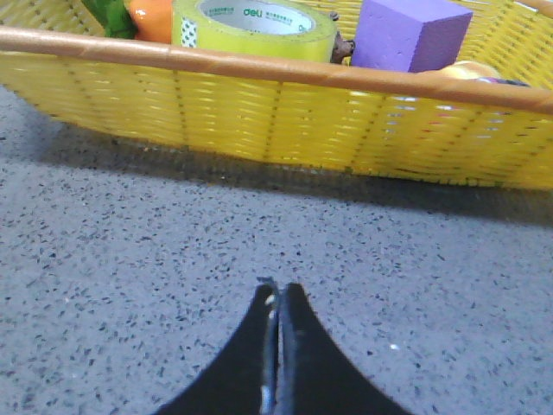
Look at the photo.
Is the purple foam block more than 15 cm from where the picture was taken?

yes

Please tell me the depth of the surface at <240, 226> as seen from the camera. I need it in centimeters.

20.3 cm

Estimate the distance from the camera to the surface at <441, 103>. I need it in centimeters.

17.9 cm

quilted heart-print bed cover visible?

no

